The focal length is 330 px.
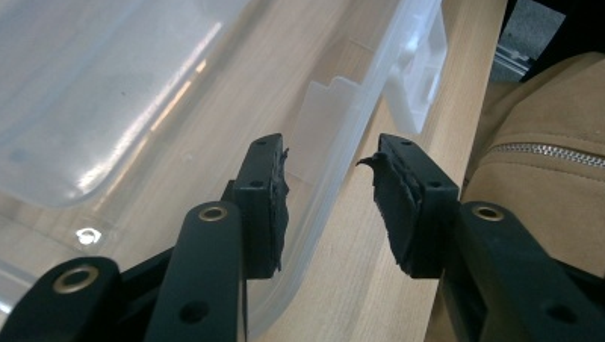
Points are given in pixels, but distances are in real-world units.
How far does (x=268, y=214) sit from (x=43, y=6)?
0.237m

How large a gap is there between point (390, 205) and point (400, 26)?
0.262 ft

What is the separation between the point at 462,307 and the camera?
0.235ft

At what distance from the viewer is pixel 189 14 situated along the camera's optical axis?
0.231 m

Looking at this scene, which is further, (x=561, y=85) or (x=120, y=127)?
(x=561, y=85)

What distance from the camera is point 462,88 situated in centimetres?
25.6

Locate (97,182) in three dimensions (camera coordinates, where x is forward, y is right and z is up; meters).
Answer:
(0.182, -0.113, -0.006)

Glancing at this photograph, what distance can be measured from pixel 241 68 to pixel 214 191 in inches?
3.46

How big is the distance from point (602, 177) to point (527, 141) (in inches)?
1.67

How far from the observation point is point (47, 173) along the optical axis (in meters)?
0.179

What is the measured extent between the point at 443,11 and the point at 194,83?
0.222 m

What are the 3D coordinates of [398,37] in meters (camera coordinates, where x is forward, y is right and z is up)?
(0.130, 0.039, 0.054)

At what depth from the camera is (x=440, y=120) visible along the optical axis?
242mm

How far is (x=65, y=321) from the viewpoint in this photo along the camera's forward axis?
0.049m

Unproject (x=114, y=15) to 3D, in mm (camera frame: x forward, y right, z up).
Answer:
(220, -127, 104)

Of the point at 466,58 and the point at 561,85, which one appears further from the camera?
the point at 466,58

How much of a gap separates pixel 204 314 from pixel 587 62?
34.3cm

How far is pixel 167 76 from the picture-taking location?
211 millimetres

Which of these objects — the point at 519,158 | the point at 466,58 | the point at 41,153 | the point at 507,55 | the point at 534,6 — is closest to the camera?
the point at 41,153

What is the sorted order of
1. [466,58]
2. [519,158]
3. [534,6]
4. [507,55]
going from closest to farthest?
[519,158] < [466,58] < [507,55] < [534,6]

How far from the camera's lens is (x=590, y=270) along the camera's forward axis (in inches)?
6.31

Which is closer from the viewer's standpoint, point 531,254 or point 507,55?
point 531,254

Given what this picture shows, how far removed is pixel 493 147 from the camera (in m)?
0.221
